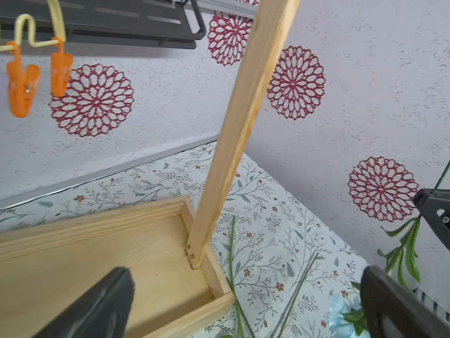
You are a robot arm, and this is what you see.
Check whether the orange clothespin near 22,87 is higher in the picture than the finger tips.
yes
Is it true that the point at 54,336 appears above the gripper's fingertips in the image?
no
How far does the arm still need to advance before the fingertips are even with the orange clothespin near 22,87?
19.9 cm
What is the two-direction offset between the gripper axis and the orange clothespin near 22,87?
left 25.2 cm / up 2.0 cm
